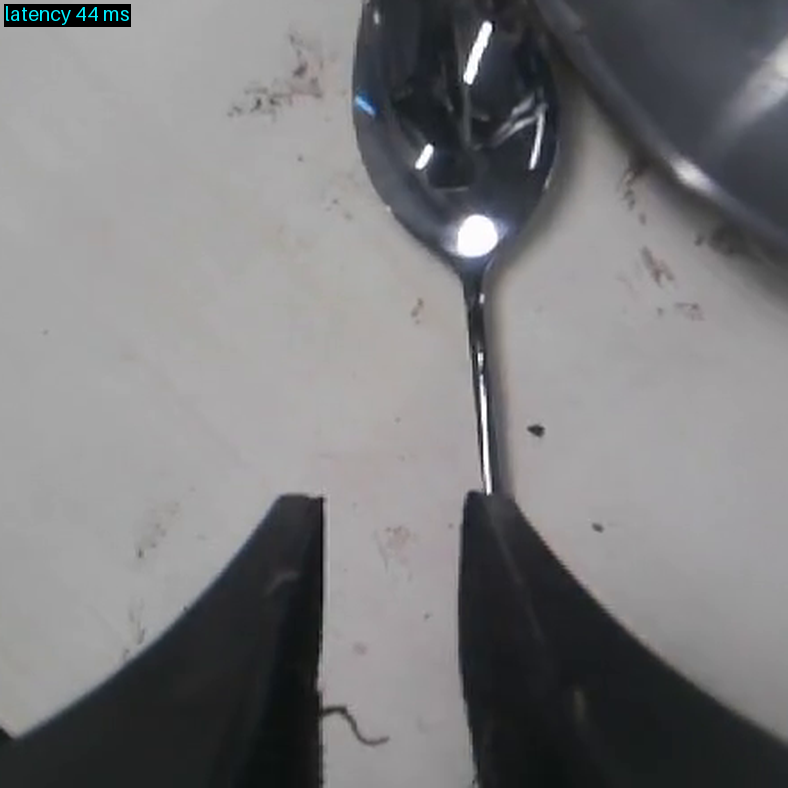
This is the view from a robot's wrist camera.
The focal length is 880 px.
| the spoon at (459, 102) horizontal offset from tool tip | right: 1.3 cm |
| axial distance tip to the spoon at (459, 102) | 6.8 cm |
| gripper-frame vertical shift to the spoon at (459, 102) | up: 5.3 cm |
